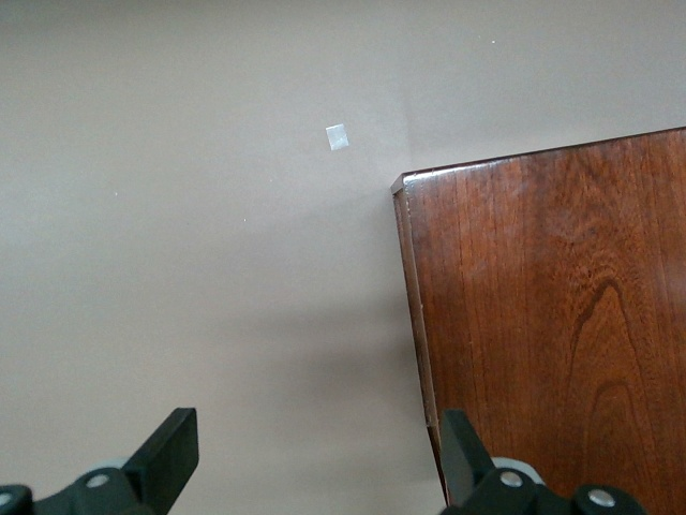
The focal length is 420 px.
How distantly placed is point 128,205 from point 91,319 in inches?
6.84

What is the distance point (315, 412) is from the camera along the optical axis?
0.59 m

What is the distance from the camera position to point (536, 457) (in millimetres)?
364

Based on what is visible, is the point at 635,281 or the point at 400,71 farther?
the point at 400,71

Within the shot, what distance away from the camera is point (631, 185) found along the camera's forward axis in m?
0.33

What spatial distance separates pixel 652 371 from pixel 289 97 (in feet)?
1.61

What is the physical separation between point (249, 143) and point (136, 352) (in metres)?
0.34

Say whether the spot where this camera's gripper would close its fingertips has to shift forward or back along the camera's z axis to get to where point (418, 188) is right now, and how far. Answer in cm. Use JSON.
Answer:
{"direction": "forward", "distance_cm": 17.8}

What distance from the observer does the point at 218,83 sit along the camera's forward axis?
1.775ft

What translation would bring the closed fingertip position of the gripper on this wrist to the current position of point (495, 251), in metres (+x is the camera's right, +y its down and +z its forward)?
(0.134, -0.071, 0.180)

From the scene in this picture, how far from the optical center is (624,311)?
13.62 inches

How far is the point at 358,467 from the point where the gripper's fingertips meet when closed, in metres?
0.49

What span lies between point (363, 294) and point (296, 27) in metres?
0.36

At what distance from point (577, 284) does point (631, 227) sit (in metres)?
0.06

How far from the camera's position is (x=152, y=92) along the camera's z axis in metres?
0.55

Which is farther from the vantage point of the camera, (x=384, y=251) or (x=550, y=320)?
(x=384, y=251)

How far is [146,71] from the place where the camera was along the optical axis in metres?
0.54

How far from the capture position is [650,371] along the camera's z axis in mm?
352

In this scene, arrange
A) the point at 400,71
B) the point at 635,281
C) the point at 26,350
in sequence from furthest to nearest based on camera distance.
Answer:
the point at 26,350
the point at 400,71
the point at 635,281

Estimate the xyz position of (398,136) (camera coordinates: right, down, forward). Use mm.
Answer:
(67, -162, 538)

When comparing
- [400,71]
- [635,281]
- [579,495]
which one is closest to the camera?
[579,495]

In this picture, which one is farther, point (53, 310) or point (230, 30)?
point (53, 310)

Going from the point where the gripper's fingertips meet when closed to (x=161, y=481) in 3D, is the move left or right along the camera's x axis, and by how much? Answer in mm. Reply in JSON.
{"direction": "left", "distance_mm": 45}

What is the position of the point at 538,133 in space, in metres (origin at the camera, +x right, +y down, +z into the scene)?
(0.246, -0.165, 0.528)

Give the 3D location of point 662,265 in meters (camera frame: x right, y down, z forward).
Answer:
(0.262, 0.003, 0.340)

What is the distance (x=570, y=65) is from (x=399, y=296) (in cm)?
36.3

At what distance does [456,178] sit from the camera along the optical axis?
0.34m
